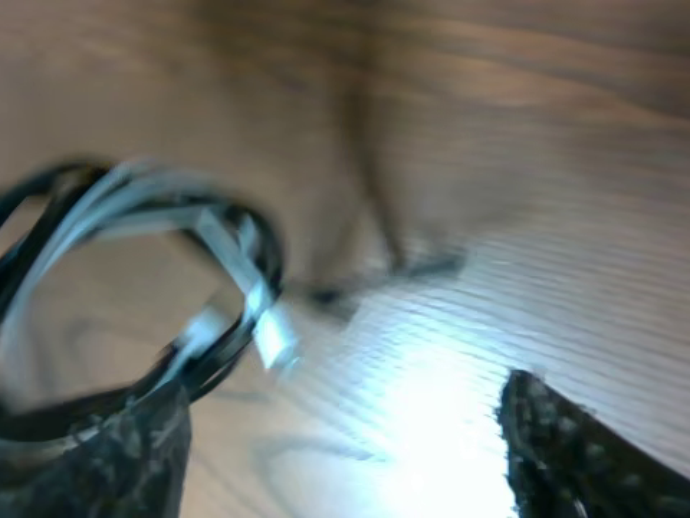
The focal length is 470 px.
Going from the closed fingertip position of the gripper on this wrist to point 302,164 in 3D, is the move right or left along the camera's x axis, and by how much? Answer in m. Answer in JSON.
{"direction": "left", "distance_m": 0.021}

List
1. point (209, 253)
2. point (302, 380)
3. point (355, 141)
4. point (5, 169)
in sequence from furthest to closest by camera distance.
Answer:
1. point (5, 169)
2. point (209, 253)
3. point (302, 380)
4. point (355, 141)

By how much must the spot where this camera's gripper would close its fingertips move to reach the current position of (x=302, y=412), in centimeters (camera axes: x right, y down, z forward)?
(-2.2, 5.3, 17.0)

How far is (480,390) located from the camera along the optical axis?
0.703 feet

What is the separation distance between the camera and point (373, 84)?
0.742 ft

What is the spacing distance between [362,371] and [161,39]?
0.24m

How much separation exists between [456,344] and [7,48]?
0.43 m

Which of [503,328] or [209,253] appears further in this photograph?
[209,253]

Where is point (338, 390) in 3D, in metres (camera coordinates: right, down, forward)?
(-0.004, 0.071, 0.252)

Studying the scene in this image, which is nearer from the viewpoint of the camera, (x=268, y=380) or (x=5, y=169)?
(x=268, y=380)

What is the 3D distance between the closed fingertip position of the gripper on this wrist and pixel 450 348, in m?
0.14

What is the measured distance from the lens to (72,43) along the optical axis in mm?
338

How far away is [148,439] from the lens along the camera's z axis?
0.267ft

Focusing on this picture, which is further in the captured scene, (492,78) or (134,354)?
(134,354)

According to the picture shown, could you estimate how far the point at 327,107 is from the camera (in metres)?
0.24

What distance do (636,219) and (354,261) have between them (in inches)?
4.87

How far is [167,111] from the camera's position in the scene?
0.970 ft

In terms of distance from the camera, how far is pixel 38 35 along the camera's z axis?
0.36 meters

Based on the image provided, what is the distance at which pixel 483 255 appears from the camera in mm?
208

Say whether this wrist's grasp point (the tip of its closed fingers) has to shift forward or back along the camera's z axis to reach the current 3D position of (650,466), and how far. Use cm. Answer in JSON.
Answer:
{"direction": "back", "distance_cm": 3.5}

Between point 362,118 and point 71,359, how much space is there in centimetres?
31.7

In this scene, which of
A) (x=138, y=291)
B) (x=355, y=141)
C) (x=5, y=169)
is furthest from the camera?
(x=5, y=169)

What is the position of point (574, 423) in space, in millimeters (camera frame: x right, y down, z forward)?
(36, 26, 74)

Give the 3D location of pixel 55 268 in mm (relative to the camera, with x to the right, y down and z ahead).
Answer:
(-238, 8, 376)

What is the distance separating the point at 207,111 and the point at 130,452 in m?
0.24

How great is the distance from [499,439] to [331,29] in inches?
8.39

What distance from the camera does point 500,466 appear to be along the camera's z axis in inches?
8.37
